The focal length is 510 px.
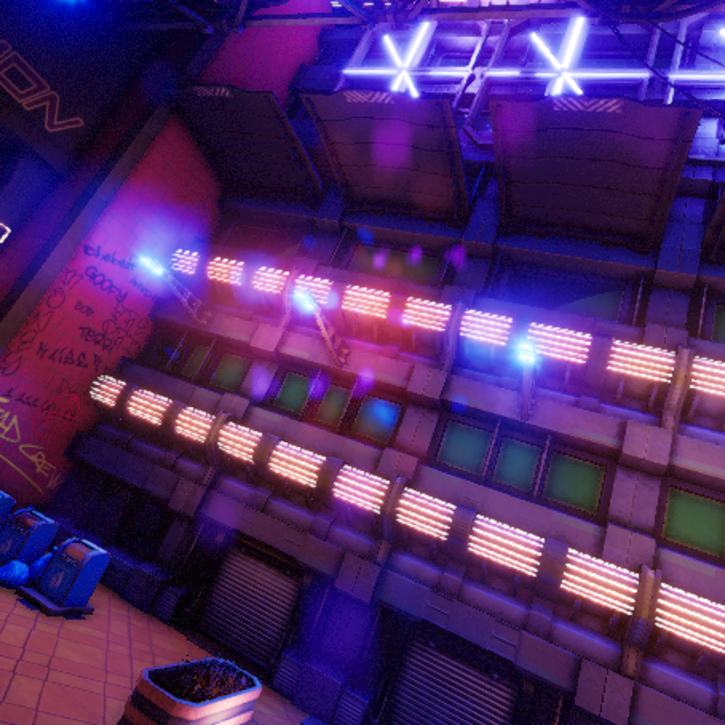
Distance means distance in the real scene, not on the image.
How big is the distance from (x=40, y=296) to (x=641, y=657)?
613 inches

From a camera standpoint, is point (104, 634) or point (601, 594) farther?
point (104, 634)

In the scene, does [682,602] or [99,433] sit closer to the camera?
[682,602]

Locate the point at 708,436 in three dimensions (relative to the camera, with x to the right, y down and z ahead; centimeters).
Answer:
(742, 153, 1100)

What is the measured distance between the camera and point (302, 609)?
40.3 feet

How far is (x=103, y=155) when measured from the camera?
14.7 meters

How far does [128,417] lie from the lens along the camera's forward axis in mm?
15252

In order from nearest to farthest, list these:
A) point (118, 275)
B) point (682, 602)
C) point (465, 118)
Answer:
point (682, 602) < point (118, 275) < point (465, 118)

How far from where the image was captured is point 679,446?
10.8 metres

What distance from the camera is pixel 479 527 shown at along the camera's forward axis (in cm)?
1092

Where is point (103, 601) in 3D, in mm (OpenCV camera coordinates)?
(-5907, 5352, 12440)

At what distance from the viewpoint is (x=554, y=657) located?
1020 centimetres

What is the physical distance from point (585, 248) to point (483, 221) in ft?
9.46

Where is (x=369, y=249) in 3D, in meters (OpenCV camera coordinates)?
(0.24, -3.70, 16.18)

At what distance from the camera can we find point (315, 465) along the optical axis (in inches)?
493

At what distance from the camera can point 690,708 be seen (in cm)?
935

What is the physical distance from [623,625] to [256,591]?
317 inches

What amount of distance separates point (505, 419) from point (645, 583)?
13.5ft

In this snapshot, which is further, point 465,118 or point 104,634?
point 465,118

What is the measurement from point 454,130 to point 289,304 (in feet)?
21.8

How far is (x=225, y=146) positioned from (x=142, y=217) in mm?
3546

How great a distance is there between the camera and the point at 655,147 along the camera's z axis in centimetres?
1018

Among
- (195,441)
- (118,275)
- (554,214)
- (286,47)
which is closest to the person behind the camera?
(554,214)
